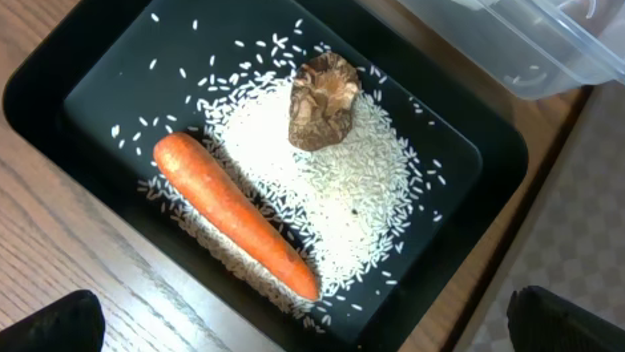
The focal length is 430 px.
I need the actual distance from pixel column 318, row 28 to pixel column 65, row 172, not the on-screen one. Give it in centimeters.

18.2

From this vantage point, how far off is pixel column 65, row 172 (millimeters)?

244

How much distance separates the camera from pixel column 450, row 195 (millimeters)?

292

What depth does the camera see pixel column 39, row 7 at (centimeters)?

28.1

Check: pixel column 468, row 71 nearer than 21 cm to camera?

No.

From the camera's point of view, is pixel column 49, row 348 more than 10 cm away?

No.

